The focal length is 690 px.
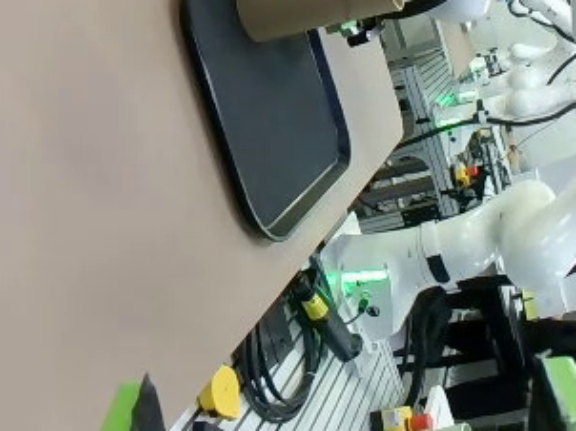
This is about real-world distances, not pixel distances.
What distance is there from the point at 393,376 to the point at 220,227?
0.80 m

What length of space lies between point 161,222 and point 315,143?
0.39m

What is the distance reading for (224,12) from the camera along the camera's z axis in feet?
2.18

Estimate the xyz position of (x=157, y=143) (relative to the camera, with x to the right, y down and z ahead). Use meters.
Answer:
(-0.098, -0.052, 0.508)

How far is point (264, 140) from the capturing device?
27.44 inches

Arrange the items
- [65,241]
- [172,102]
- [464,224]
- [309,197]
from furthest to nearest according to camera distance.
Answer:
[464,224] → [309,197] → [172,102] → [65,241]

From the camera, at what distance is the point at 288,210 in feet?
2.35

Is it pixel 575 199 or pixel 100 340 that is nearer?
pixel 100 340

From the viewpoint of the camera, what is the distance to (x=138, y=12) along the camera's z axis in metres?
0.52

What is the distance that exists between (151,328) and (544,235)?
0.72 metres

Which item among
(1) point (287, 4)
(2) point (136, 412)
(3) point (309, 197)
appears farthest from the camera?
(3) point (309, 197)

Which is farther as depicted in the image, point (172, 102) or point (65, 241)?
point (172, 102)

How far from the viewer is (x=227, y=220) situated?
0.59 m

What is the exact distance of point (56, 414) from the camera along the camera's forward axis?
0.35 m

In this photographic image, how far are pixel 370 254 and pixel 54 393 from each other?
30.85 inches

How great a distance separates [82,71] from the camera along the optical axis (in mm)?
440

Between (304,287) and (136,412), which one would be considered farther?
(304,287)

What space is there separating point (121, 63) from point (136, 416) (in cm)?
40.1

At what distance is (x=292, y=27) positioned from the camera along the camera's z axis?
0.67 m

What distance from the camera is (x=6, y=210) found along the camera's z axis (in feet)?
1.15

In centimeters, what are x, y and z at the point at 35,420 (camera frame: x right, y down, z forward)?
(-13.1, 10.7, 33.3)

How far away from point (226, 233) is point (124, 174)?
14.0cm

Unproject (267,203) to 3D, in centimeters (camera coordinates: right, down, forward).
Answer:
(-2.0, -1.2, 67.4)
